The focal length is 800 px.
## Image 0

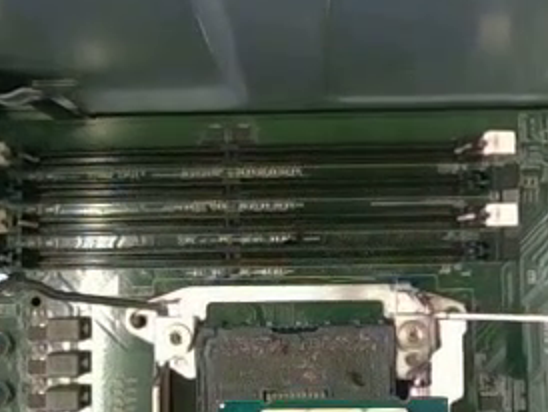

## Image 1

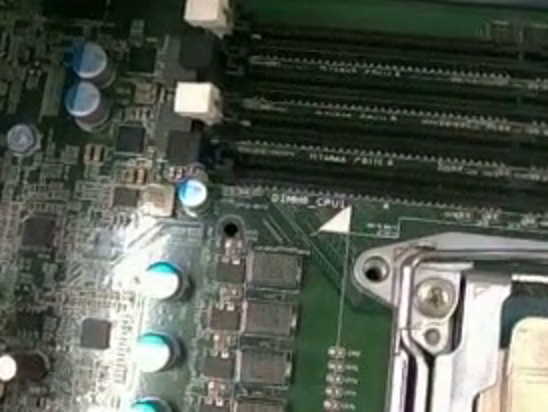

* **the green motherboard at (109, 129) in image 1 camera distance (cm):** 18.1
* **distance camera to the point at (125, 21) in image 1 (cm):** 18.6
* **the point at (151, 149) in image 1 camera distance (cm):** 17.9
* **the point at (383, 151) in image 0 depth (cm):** 24.1
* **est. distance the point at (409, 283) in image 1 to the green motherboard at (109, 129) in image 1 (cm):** 7.5
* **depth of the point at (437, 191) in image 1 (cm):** 17.2
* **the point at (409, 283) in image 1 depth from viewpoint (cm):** 16.6
